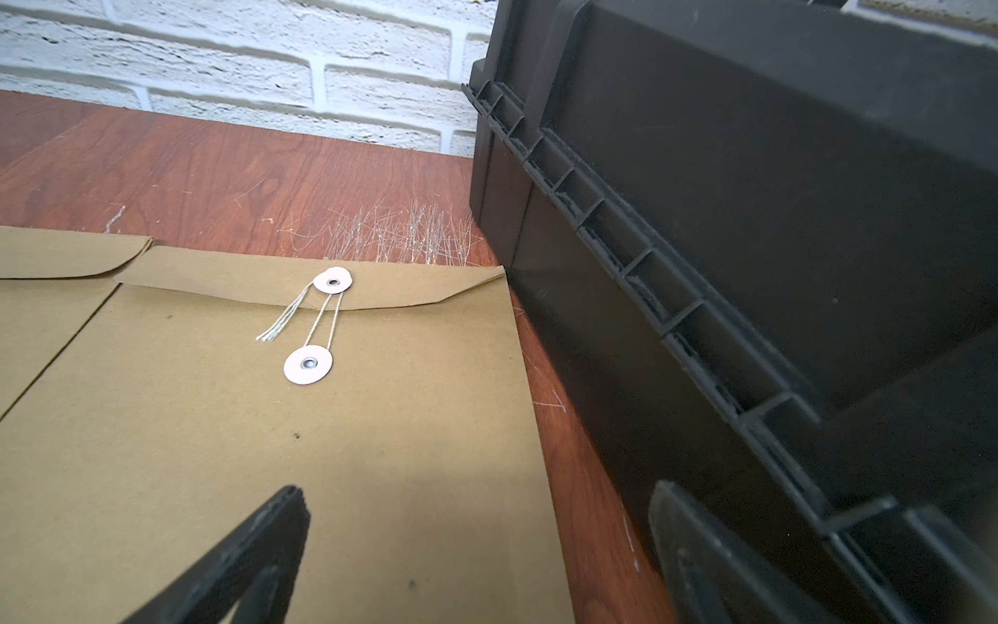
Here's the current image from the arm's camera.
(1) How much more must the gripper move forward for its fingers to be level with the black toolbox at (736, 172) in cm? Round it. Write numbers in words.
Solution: Five centimetres.
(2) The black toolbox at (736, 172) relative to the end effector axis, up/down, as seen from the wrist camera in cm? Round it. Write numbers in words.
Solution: Seven centimetres up.
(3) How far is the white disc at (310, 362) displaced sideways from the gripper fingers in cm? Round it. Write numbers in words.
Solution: Nine centimetres to the left.
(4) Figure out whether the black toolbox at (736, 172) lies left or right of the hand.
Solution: Right.
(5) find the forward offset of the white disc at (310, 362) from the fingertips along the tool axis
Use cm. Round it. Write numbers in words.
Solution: Nine centimetres.
